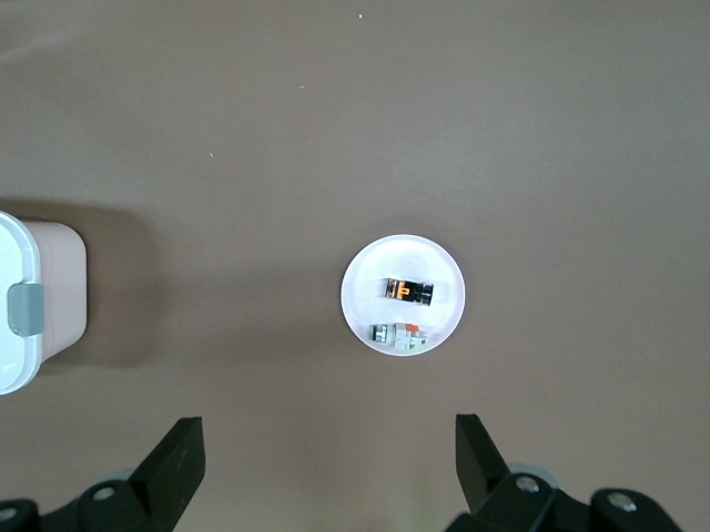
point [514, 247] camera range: 64 cm
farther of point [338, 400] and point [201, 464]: Point [338, 400]
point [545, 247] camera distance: 64 cm
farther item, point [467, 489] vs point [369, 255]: Point [369, 255]
